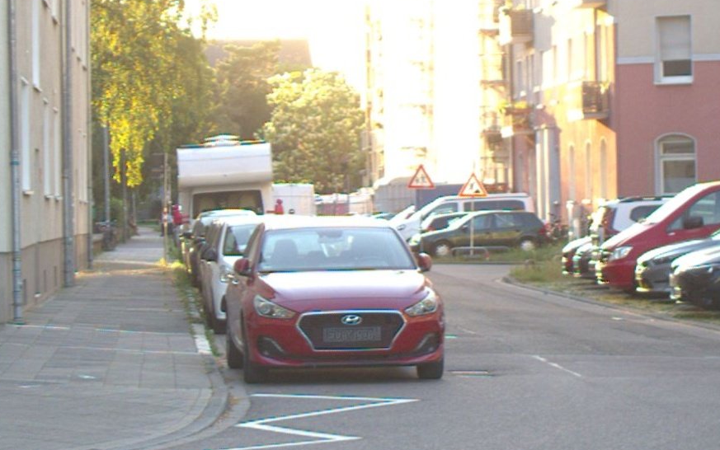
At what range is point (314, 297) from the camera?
2504 cm

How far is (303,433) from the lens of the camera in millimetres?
21087

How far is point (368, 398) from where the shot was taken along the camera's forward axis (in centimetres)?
2507

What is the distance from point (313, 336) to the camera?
2457cm

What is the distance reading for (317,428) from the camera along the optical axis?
21696mm
